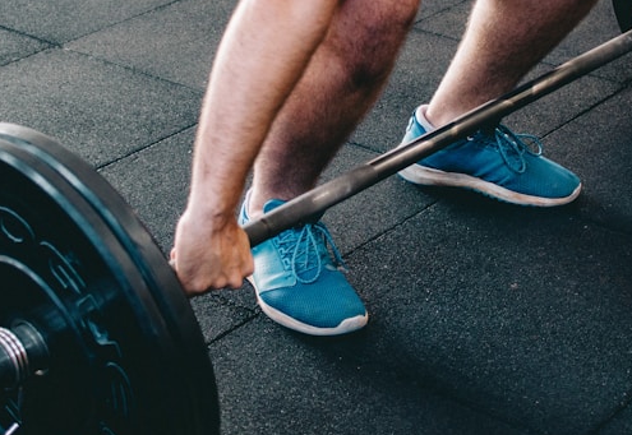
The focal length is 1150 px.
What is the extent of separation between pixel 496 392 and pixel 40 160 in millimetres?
835

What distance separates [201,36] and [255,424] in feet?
4.97

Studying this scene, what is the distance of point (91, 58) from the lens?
283cm

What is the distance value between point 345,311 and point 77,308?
66 cm

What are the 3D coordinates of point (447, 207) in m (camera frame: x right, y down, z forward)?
(0.25, -0.02, 2.22)

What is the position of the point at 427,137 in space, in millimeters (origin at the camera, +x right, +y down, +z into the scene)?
(161, -117, 1684)

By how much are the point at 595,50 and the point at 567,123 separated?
58cm

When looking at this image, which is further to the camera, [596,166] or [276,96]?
[596,166]

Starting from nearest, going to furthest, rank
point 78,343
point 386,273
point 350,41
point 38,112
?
1. point 78,343
2. point 350,41
3. point 386,273
4. point 38,112

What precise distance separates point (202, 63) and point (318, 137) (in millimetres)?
1053

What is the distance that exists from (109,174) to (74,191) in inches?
45.1

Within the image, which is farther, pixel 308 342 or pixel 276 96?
pixel 308 342

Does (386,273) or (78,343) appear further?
(386,273)

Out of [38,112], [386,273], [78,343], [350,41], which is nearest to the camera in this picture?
[78,343]

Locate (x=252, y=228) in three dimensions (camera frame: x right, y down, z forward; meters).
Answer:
(-0.08, 0.01, 1.42)

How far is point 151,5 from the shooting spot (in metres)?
3.15

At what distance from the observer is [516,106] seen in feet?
6.12

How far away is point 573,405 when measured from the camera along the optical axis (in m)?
1.71

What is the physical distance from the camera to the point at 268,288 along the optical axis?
1.88 m

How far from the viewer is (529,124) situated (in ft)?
8.35

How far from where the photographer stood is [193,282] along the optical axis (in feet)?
4.37

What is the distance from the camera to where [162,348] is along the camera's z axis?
1.16 m

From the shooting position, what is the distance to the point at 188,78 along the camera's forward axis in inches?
108
